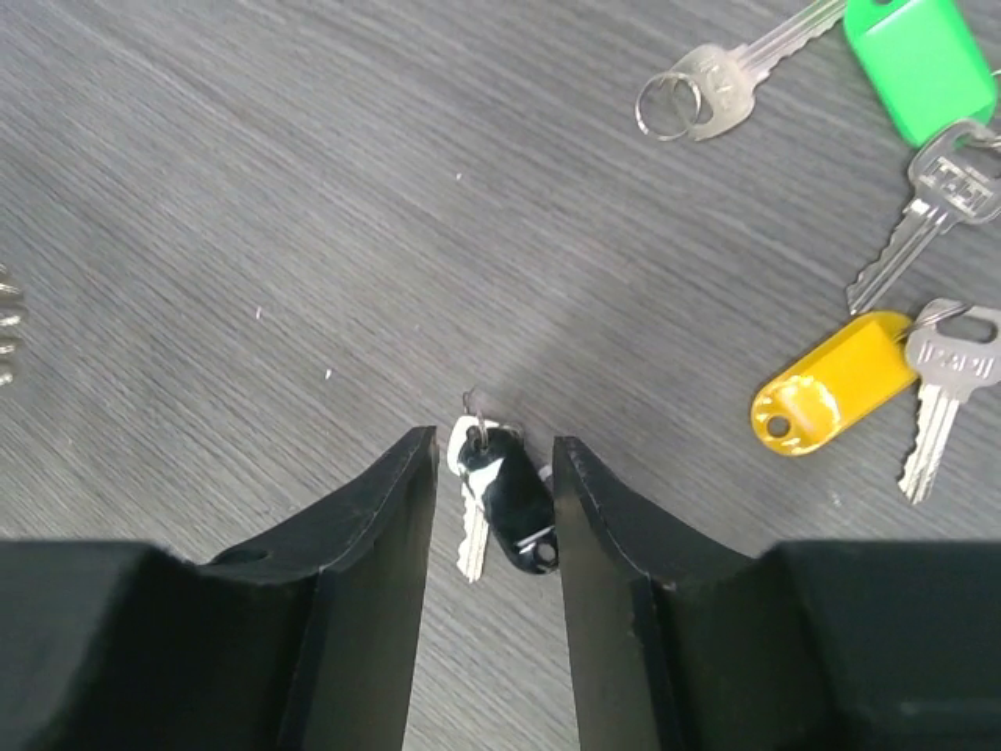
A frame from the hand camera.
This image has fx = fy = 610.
If this photo were rotated a quarter turn clockwise, which part would the plain silver key near (728,77) end up in, top or bottom? Answer: Bottom.
If the picture were mirrored top-to-bottom, would the plain silver key near (728,77) then sit nearer the bottom edge than the orange-tagged key near (856,371)? Answer: Yes.
